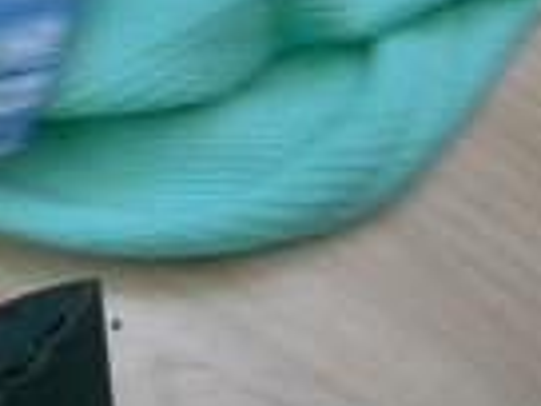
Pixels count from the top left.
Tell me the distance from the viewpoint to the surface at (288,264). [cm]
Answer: About 13.9 centimetres from the camera.
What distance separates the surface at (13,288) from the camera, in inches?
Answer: Estimated at 5.4 inches.
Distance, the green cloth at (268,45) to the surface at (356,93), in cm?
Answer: About 1.7 centimetres, straight-line.
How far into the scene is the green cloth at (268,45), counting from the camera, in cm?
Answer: Its depth is about 15.3 centimetres.
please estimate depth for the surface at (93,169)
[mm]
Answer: Roughly 143 millimetres.
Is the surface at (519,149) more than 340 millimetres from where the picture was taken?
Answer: No
